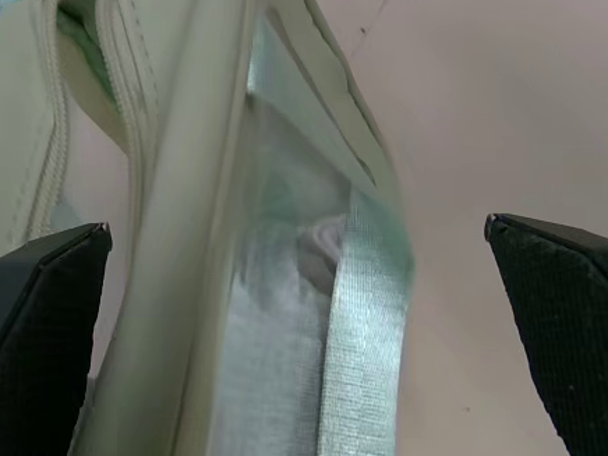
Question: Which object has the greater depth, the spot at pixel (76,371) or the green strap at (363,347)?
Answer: The green strap at (363,347) is further away.

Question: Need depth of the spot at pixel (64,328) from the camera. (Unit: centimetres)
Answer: It's 7.5 cm away.

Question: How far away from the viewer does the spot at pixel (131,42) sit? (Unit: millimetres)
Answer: 129 mm.

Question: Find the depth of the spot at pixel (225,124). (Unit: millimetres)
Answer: About 106 mm.

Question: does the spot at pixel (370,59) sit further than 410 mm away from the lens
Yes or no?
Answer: no

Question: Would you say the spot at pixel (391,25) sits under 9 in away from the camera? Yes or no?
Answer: no

